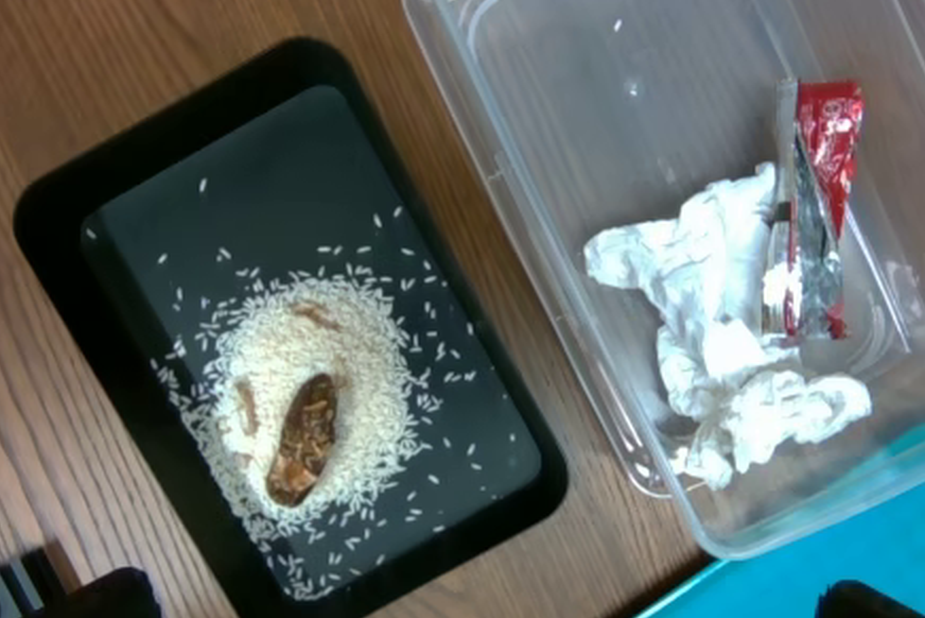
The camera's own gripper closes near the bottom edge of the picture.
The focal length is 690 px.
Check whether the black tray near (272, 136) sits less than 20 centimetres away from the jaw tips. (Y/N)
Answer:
N
